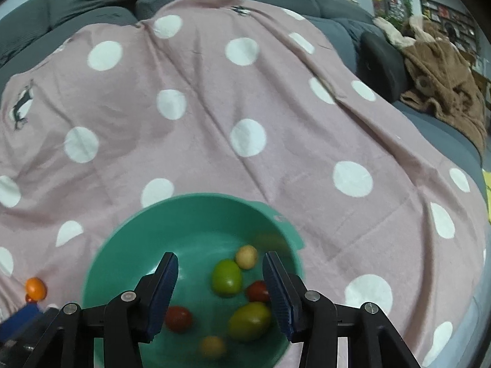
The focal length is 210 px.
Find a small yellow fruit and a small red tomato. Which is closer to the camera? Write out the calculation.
Small yellow fruit: pixel (246, 257), depth ≈ 21.6 cm
Small red tomato: pixel (178, 317), depth ≈ 18.1 cm
Depths: 18.1 < 21.6
Closer: small red tomato
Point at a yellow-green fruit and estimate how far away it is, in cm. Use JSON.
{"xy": [250, 320], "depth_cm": 16.1}
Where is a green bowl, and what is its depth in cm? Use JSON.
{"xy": [205, 228], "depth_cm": 24.8}
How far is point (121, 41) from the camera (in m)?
0.276
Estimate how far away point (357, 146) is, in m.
0.293
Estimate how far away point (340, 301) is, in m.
0.193
